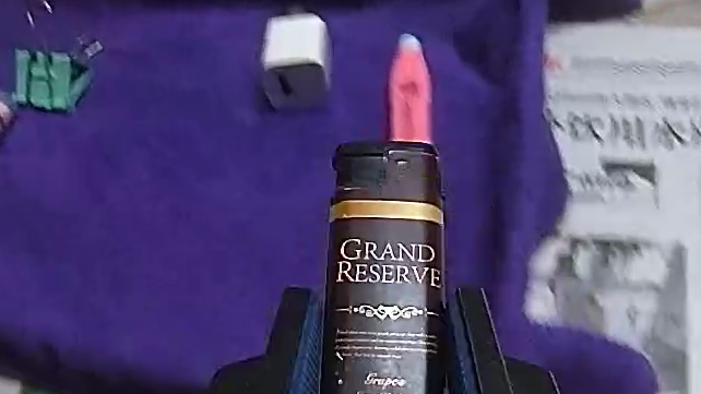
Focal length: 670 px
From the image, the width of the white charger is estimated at 3 cm.
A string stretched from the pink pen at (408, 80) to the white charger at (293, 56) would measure 5 cm.
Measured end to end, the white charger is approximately 4 cm.
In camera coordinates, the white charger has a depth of 27 cm.
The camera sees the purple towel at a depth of 25 cm.
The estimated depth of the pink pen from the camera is 27 cm.
